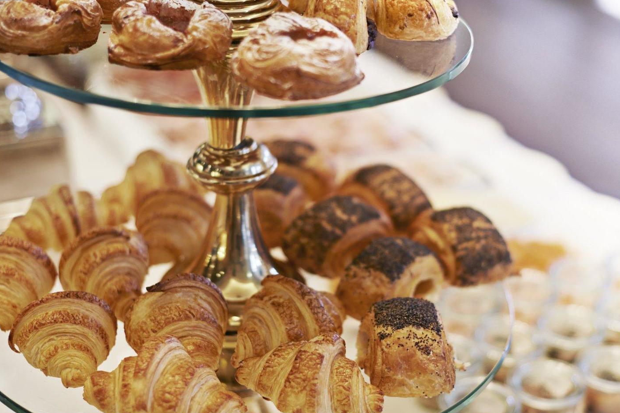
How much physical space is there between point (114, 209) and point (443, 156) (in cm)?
59

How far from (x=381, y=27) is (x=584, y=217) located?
62cm

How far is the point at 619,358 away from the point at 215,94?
581 mm

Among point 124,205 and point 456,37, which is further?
point 124,205

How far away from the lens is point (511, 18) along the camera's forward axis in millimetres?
4210

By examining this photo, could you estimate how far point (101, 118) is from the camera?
158 cm

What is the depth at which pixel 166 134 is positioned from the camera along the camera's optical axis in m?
1.54

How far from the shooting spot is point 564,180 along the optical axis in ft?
4.54

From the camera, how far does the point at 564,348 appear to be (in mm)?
1008

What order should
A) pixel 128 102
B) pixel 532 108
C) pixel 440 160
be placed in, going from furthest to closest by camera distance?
pixel 532 108, pixel 440 160, pixel 128 102

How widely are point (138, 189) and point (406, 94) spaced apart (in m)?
0.52

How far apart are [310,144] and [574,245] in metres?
0.40

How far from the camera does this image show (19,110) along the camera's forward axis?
4.45 ft

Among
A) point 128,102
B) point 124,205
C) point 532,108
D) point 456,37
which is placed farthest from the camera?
point 532,108

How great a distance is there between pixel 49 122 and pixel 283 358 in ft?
2.61

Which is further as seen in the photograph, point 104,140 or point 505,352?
point 104,140

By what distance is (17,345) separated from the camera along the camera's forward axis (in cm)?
80

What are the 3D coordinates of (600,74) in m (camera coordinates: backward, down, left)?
(-3.63, -0.56, -1.23)

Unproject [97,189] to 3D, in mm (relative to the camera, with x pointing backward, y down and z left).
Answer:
(-1326, -25, 316)

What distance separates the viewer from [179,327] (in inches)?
30.8

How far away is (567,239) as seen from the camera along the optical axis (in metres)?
1.22

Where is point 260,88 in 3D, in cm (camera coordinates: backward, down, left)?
(-65, -9, 4)

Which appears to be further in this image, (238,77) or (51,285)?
(51,285)
